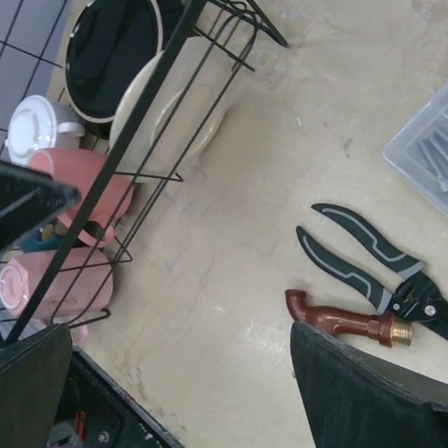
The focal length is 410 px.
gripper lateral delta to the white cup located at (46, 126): 17 centimeters to the left
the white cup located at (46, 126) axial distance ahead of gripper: 39 centimeters
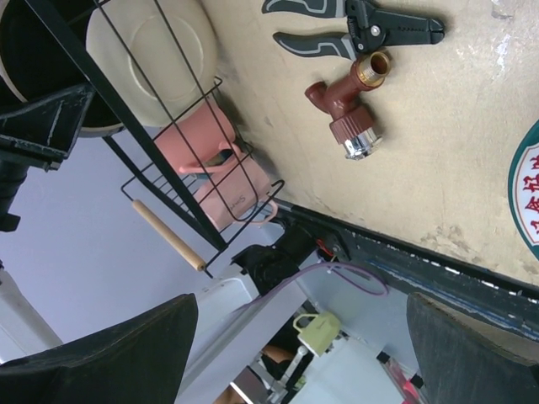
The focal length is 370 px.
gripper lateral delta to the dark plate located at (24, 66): 27 centimeters to the left
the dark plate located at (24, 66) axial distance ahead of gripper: 27 centimeters
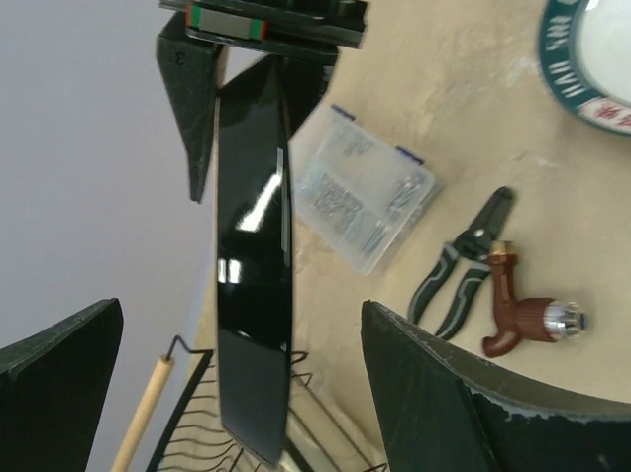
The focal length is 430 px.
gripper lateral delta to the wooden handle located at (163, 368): 10 centimeters to the left
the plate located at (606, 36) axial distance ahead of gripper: 27 centimeters
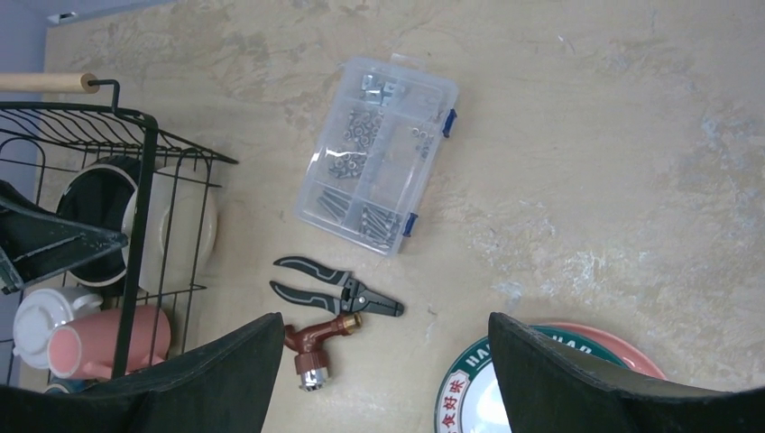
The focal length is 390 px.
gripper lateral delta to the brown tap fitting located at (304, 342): 10 centimeters to the left
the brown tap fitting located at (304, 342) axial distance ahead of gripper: 16 centimeters
